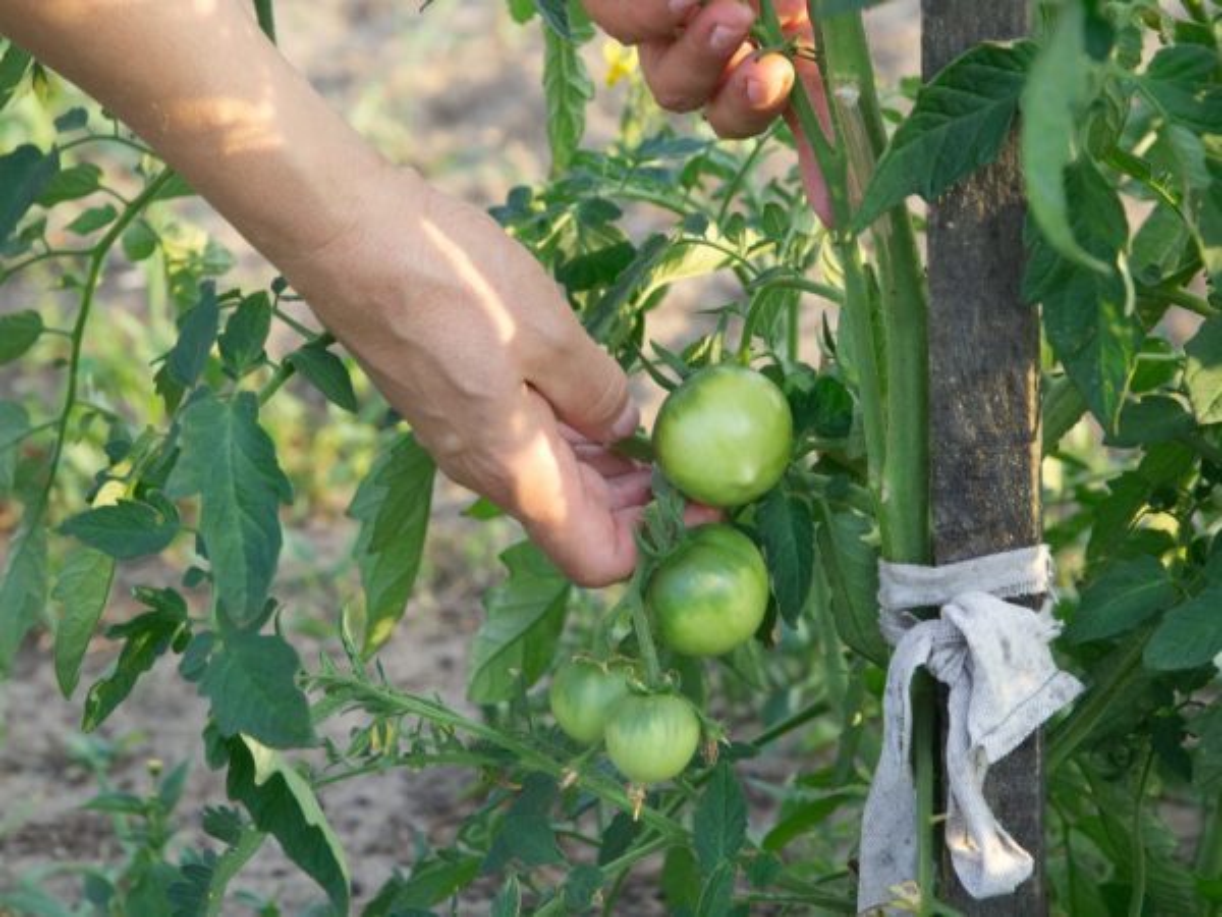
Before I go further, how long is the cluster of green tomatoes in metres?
0.2
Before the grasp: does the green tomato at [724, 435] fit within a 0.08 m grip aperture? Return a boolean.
True
